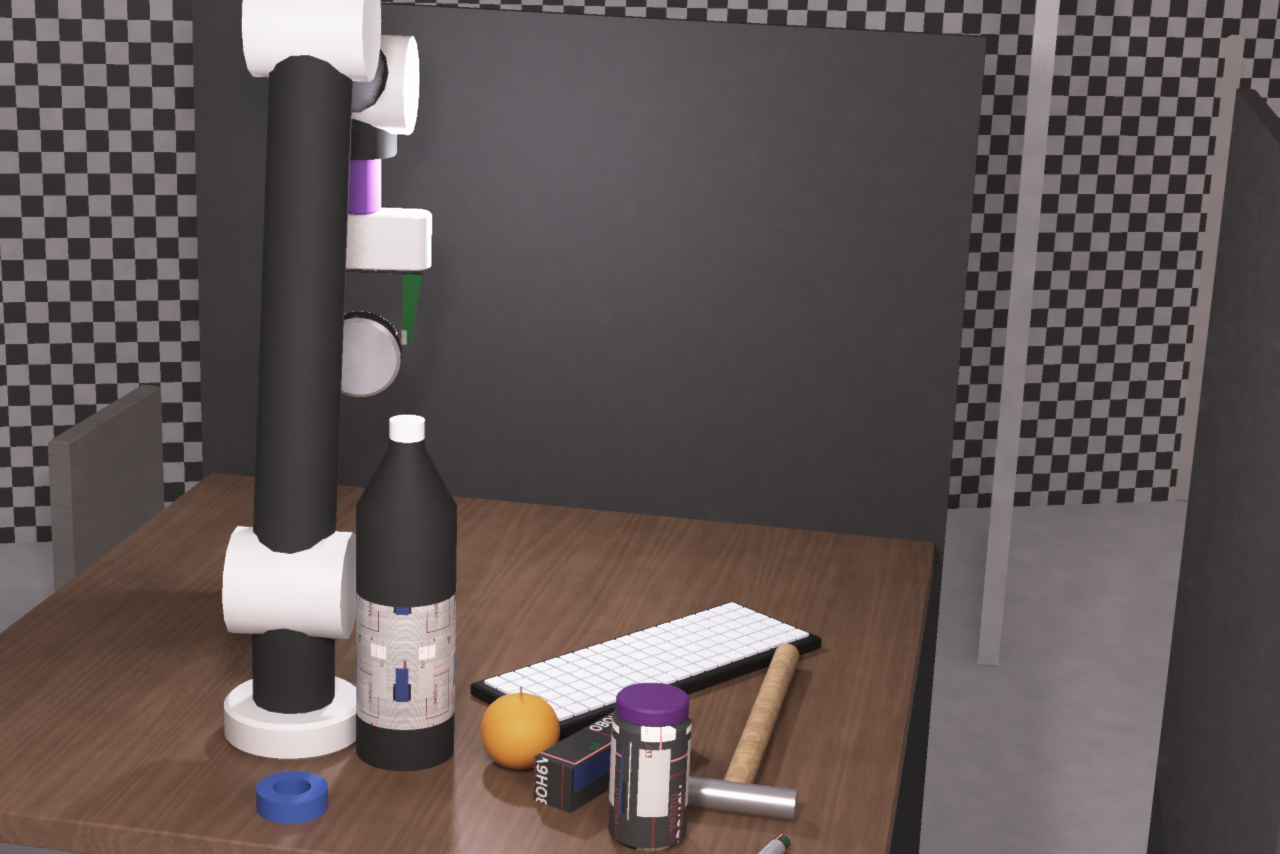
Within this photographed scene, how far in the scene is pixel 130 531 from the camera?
11.487 feet

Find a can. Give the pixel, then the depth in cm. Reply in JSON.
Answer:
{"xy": [369, 354], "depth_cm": 212.4}

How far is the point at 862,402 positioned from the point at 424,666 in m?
0.816

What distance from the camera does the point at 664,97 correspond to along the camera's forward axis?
2391mm

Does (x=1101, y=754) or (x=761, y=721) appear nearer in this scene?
(x=761, y=721)

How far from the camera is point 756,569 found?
2361 mm

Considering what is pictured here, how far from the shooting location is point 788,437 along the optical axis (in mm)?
2473

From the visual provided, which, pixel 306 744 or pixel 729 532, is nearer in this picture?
pixel 306 744

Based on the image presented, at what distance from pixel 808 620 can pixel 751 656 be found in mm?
156

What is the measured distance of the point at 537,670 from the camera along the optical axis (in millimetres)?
2017

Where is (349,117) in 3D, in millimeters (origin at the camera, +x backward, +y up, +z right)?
(-1822, 273, -256)

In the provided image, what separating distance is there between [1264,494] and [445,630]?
71.3 cm

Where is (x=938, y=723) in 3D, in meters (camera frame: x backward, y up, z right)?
(-3.435, -0.492, 0.496)

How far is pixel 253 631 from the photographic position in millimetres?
1839

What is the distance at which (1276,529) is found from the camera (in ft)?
5.467

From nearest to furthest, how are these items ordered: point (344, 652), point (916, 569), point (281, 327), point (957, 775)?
point (281, 327) → point (344, 652) → point (916, 569) → point (957, 775)

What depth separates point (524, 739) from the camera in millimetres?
1809

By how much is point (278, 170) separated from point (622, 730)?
0.571m
